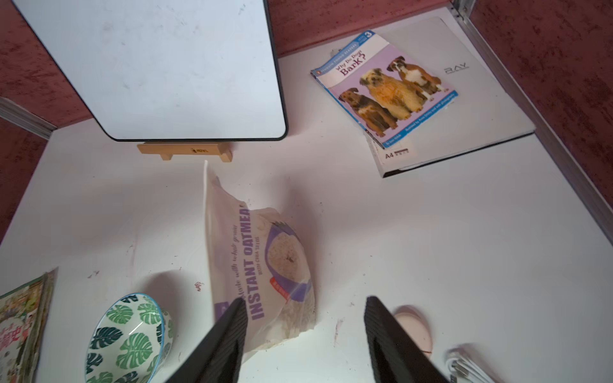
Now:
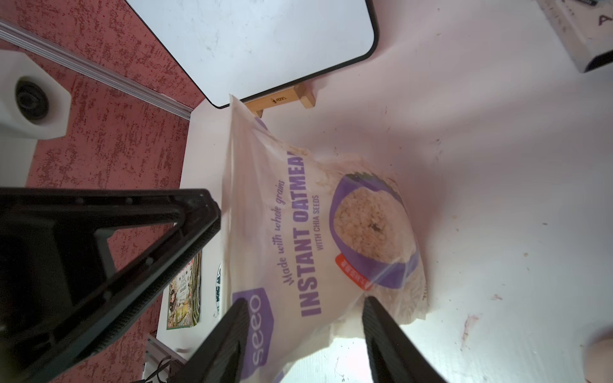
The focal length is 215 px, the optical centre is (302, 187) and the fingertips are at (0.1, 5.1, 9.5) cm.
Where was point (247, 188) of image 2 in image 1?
[218, 230]
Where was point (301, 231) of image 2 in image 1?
[248, 262]
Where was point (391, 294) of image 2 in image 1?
[299, 306]
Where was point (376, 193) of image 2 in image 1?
[290, 237]
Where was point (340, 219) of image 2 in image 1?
[271, 253]
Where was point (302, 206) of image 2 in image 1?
[249, 244]
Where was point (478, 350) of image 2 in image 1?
[343, 343]
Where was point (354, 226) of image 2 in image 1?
[279, 258]
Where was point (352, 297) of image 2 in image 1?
[280, 306]
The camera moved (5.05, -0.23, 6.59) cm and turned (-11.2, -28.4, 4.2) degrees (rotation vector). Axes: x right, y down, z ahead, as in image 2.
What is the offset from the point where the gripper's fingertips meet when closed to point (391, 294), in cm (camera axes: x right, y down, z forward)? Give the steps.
Same point in image 1: (299, 306)
Lens distortion: small, but non-square pixels can throw off triangulation
Estimated depth ~ 15.6 cm
Right of the camera ~ 6.5 cm
Down from the camera ~ 7.3 cm
From the fingertips = (right, down, depth) - fingertips = (6.5, 7.3, 15.6) - (0.1, 5.1, 9.5) = (6.4, 2.2, 6.1) cm
Would closing now pinch that exact spot? no
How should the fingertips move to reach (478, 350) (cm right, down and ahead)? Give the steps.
Same point in image 1: (343, 343)
Lens distortion: small, but non-square pixels can throw off triangulation
Estimated depth ~ 18.4 cm
Right of the camera ~ 15.1 cm
Down from the camera ~ 13.1 cm
From the fingertips = (right, down, depth) - fingertips = (15.1, 13.1, 18.4) - (0.1, 5.1, 9.5) = (15.0, 8.0, 8.9) cm
Would closing now pinch that exact spot? no
